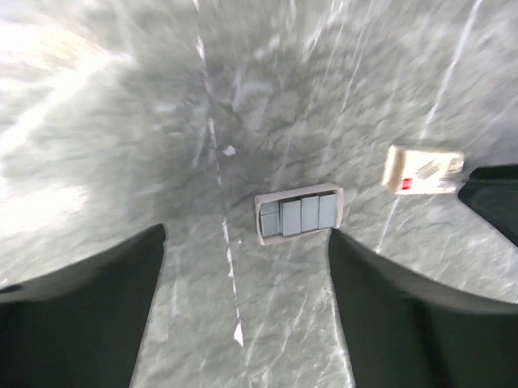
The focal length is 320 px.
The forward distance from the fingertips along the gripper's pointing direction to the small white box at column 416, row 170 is 0.07 metres.
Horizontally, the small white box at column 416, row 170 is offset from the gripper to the right.
